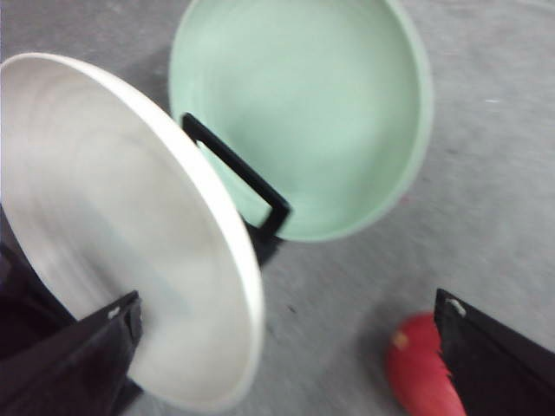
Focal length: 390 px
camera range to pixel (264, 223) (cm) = 31.0
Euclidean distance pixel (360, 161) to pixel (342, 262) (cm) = 10.7
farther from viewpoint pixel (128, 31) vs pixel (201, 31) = pixel (128, 31)
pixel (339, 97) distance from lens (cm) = 29.2
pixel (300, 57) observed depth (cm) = 29.9
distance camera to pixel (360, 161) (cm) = 29.3
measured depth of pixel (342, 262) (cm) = 35.9
